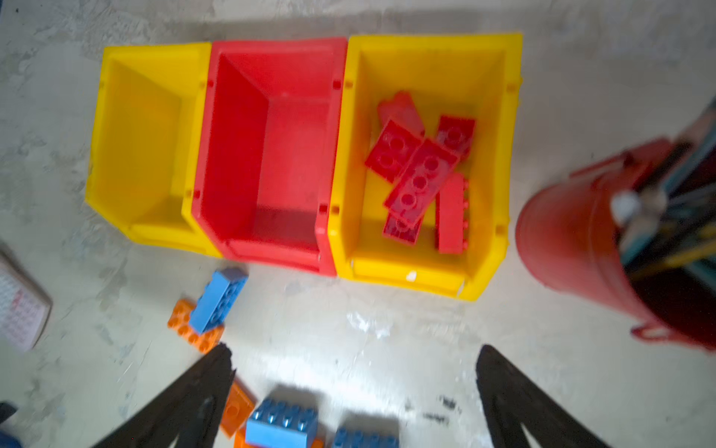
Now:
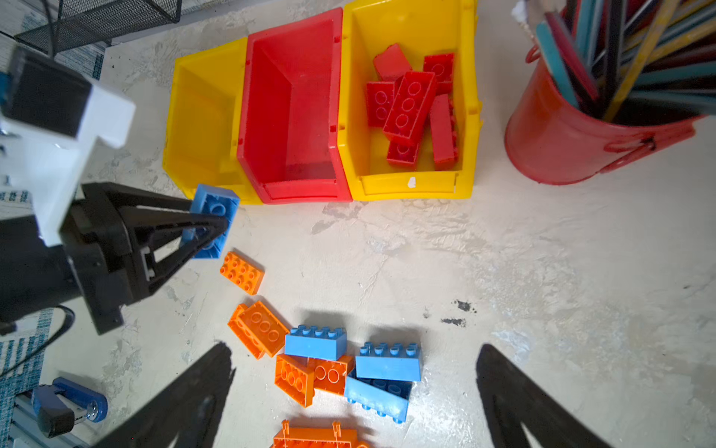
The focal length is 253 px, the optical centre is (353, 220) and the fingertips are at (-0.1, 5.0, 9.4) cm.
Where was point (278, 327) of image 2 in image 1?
[238, 400]
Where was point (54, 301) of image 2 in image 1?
out of view
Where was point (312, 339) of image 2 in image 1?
[278, 431]
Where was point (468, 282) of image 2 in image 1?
[456, 378]
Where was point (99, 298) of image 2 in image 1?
out of view
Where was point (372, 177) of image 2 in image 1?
[365, 261]
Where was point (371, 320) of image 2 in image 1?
[347, 403]
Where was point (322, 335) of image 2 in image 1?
[290, 425]
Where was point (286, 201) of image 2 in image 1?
[254, 260]
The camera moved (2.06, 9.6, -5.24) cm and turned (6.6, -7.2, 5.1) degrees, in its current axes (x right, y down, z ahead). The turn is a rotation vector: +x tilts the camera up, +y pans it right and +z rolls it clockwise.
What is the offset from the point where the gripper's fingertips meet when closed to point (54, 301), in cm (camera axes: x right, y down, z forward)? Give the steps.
Match in image 1: out of view, so can't triangulate
Depth by eye ≈ 15.3 cm
Right of the camera ≈ -18.2 cm
Down from the camera ≈ 4.5 cm
Offset = (right, down, depth) - fingertips = (-18.2, 4.5, 15.3) - (-0.1, 5.0, 9.4) = (-18.1, -0.5, 5.9) cm
Between the fingers? no
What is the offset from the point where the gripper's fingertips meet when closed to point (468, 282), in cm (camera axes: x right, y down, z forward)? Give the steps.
Match in image 1: (456, 378)
Lens distortion: small
Corrected for the turn = (456, 378) rotated by (-6.6, 7.2, -5.1) degrees = (524, 422)
Parallax in y = 422 - 282 = 140 px
Pixels from centre = 422 - 220 = 202 px
Depth = (focal length * move down - pixels from centre * move ahead) / parallax = (253 * 9.6 - 202 * (-5.24)) / 140 = (2428.8 - (-1058.48)) / 140 = 3487.28 / 140 = 24.9 cm
Right of the camera ≈ 11.3 cm
Down from the camera ≈ 5.6 cm
Offset = (right, down, depth) - fingertips = (11.3, 5.6, 24.9) - (-0.1, 5.0, 9.4) = (11.4, 0.6, 15.5) cm
Between the fingers? no
